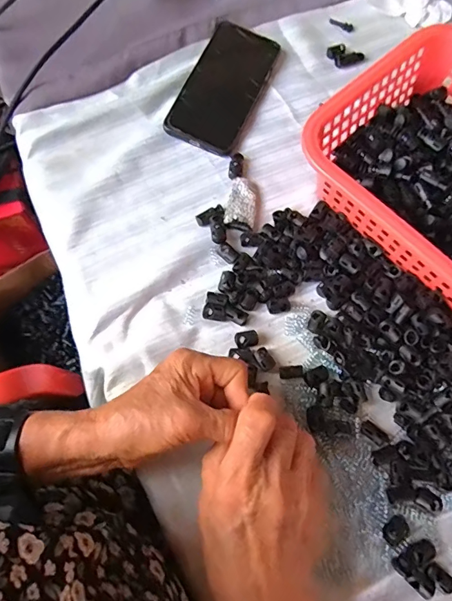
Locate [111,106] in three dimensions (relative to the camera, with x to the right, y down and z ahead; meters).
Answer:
(-0.118, -0.200, 0.433)

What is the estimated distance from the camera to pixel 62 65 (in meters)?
0.43

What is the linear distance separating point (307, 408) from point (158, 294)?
162 mm

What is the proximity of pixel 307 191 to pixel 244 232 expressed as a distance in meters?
0.08

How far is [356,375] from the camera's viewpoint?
354mm

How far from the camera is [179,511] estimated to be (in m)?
0.32

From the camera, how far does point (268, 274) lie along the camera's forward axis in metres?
0.38

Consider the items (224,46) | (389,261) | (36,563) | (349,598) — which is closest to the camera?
(36,563)

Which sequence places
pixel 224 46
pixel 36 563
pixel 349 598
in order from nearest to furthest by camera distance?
pixel 36 563 → pixel 349 598 → pixel 224 46

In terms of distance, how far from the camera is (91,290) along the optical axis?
373 mm

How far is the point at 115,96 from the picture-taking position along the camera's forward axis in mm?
440

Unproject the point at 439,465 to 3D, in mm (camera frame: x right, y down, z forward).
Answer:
(168, 130, 331)

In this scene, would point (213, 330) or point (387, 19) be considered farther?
point (387, 19)

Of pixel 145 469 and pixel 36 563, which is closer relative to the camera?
pixel 36 563

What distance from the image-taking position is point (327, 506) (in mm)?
320

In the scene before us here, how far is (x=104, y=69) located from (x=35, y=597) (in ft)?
1.48

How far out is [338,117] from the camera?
1.213 ft

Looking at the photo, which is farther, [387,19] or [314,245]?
[387,19]

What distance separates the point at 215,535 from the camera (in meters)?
0.24

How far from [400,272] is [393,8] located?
33.4 cm

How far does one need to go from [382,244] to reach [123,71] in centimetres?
32.2

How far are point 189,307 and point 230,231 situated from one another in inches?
3.26

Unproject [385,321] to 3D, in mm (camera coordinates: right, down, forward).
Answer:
(136, 18, 358)
